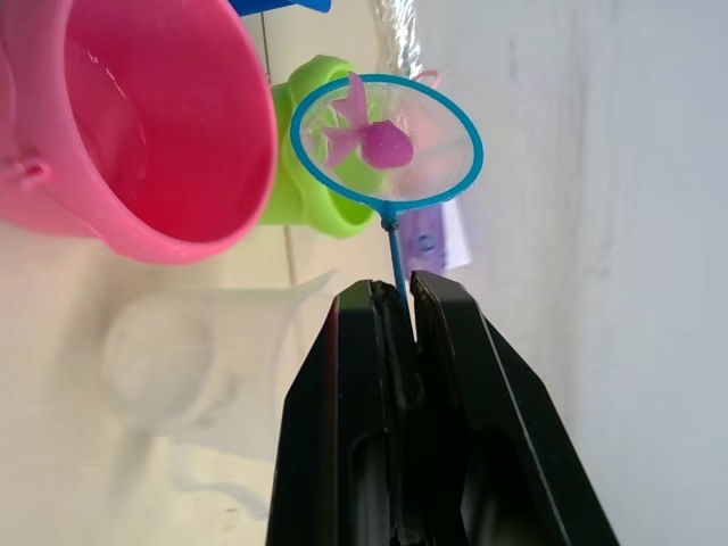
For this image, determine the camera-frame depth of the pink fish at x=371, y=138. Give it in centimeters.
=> I'd estimate 17.9 centimeters.
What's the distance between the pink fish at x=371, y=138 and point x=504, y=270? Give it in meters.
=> approx 0.568 meters
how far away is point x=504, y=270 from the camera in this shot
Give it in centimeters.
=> Its depth is about 70.0 centimeters.
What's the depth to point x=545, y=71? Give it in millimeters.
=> 609 millimeters.
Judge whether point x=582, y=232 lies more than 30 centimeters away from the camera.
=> Yes
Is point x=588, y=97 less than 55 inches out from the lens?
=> Yes
